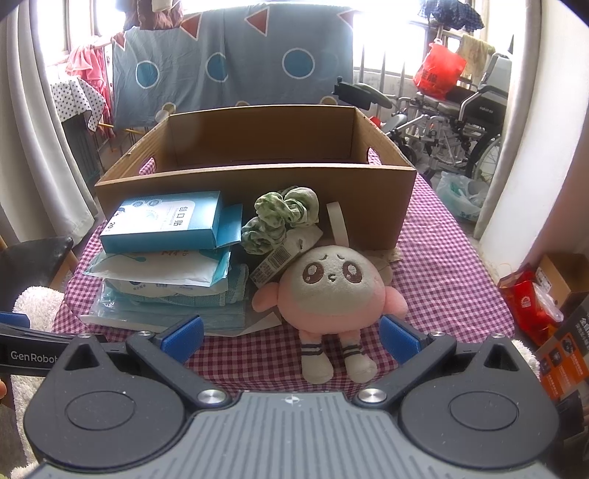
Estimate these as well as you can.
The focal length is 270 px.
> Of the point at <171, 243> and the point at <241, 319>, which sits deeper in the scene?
the point at <241, 319>
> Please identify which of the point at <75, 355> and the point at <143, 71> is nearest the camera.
the point at <75, 355>
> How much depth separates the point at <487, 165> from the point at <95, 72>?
about 8.5 inches
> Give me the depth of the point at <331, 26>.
about 48.4 inches
